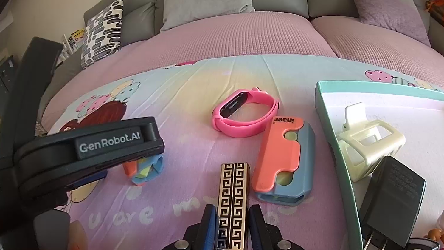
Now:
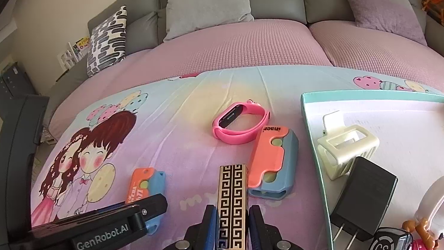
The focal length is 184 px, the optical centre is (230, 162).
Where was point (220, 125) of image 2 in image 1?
[221, 114]
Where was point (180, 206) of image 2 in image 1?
[173, 211]
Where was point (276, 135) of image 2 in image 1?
[290, 128]
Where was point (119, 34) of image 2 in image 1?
[114, 24]
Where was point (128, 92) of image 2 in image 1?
[120, 82]
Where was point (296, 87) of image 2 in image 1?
[305, 77]
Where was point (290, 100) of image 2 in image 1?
[300, 90]
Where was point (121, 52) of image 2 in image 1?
[116, 43]
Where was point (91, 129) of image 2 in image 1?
[79, 121]
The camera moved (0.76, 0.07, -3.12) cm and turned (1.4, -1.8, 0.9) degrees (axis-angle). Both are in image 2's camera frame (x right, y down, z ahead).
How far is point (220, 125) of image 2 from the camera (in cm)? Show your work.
In image 1: (221, 114)
Lens distortion: small
Corrected for the turn = (221, 114) rotated by (-1.4, 1.8, -0.9) degrees = (226, 119)
Disparity in x = 226 − 220 = 6 px, too small to triangulate
Depth by eye ≈ 20.5 cm
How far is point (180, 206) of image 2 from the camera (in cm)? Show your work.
In image 1: (173, 211)
Lens distortion: small
Corrected for the turn = (173, 211) rotated by (-1.4, 1.8, -0.9) degrees = (180, 216)
Disparity in y = 216 − 206 = 10 px
Pixels from centre = 216 − 162 = 54 px
Depth = (focal length × move down − pixels from centre × move ahead) ÷ disparity = (184 × 0.07 − 54 × (-3.12)) ÷ 10 = (12.88 − (-168.48)) ÷ 10 = 181.36 ÷ 10 = 18.1 cm
